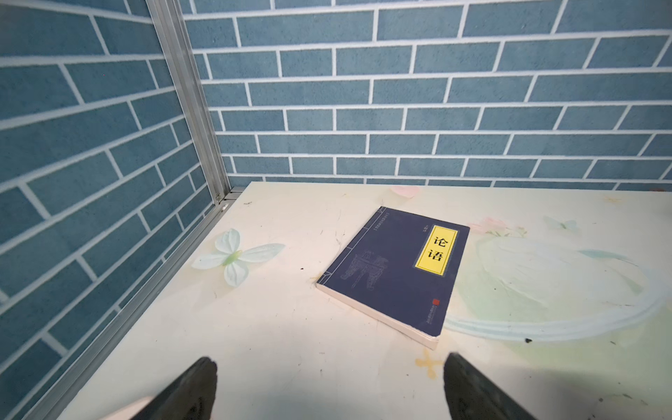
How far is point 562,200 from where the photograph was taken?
39.7 centimetres

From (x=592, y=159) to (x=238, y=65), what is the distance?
0.64m

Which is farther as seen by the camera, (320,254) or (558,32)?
(558,32)

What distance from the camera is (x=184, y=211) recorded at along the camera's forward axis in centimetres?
42.3

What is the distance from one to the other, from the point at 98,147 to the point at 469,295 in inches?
17.75

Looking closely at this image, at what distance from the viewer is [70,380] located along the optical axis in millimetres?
221

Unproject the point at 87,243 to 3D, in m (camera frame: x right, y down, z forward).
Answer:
(-0.275, 0.022, 0.267)

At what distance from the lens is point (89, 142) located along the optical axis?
26.8cm

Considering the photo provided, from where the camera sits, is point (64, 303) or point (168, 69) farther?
point (168, 69)

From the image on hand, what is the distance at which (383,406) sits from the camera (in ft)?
0.58

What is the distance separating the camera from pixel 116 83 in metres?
0.30

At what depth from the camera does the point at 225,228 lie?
36.0cm

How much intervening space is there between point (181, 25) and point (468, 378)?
1.778 feet

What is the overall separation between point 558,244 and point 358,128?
1.107 feet

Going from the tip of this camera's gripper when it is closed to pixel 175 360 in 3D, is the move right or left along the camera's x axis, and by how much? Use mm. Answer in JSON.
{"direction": "left", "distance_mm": 136}

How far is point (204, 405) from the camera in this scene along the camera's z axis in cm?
8.3

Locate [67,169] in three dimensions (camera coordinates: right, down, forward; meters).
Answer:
(-0.275, -0.052, 0.246)

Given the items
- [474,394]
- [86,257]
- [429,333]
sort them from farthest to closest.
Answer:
[86,257]
[429,333]
[474,394]

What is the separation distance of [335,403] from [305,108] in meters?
0.41

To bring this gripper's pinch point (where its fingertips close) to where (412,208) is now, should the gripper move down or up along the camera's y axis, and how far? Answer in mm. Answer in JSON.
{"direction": "up", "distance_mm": 71}

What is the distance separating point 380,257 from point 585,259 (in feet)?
0.82

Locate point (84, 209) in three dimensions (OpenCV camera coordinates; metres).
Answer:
(-0.275, -0.014, 0.264)

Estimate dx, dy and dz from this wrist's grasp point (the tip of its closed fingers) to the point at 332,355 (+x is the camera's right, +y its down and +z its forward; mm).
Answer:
(2, 59, 111)

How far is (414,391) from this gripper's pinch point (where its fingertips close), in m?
0.13

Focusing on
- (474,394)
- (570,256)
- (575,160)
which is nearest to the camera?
(474,394)

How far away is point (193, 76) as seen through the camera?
412 millimetres

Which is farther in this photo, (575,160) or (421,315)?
(575,160)
